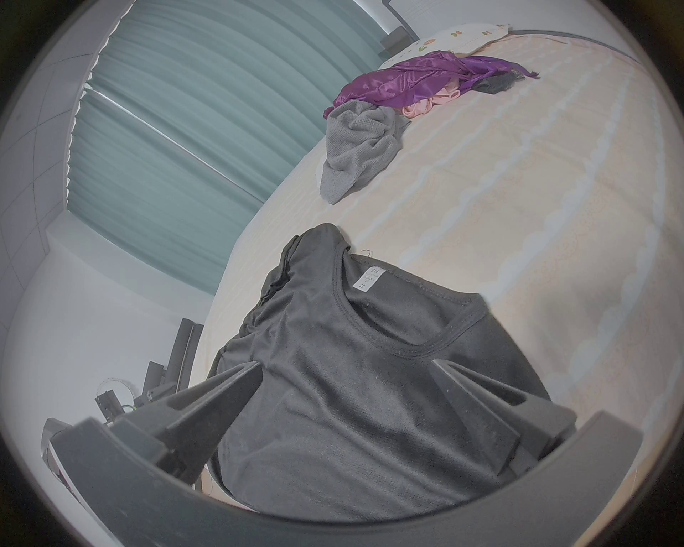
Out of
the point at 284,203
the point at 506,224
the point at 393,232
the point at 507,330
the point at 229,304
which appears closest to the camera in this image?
the point at 507,330

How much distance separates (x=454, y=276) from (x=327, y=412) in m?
0.16

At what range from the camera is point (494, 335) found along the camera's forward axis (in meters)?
0.10

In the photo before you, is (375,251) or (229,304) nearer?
(375,251)

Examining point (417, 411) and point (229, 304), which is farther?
point (229, 304)

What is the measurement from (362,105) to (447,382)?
0.41 m

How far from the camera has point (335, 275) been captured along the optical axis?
0.23 m

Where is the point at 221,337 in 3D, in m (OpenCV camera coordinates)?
(-0.389, 0.206, 0.516)

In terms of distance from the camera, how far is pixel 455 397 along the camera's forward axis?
0.07 meters

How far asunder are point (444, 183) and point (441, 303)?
0.14 meters

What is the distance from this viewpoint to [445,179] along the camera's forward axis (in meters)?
0.18

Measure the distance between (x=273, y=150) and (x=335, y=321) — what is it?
154.4cm

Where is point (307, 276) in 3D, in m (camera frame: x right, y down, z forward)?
(-0.052, 0.005, 0.282)

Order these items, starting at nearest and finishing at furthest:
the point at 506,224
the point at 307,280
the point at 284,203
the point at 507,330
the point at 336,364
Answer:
the point at 507,330 < the point at 506,224 < the point at 336,364 < the point at 307,280 < the point at 284,203

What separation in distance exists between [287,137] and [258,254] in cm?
113.7

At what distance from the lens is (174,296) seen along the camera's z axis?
6.108 feet

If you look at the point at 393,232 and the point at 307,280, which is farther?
the point at 307,280

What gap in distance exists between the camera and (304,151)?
4.193ft

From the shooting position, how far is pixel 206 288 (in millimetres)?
2200

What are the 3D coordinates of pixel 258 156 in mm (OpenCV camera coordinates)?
(-666, -929, 1241)

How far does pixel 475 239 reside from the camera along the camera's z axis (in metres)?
0.13

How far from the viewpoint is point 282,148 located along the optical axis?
1.23 metres

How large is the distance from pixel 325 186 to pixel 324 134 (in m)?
1.24
